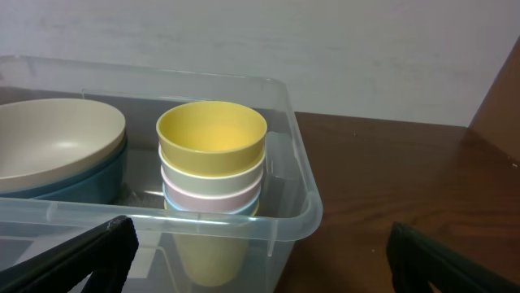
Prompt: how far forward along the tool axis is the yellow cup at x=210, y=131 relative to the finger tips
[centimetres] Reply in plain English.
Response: Ignoring sideways offset, the yellow cup at x=210, y=131 is ahead of the fingertips along the approach axis by 12.7 centimetres.

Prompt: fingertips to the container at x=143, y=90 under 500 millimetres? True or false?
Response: true

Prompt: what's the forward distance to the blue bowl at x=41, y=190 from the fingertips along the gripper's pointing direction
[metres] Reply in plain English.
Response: The forward offset of the blue bowl at x=41, y=190 from the gripper's fingertips along the gripper's pointing direction is 0.117 metres.

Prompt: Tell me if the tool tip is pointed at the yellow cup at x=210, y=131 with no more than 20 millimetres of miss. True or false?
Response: false

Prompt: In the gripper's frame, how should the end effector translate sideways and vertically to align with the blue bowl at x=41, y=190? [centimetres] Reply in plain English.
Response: To line the gripper up with the blue bowl at x=41, y=190 in its own frame, it should move 19.0 centimetres left and 5.9 centimetres down.

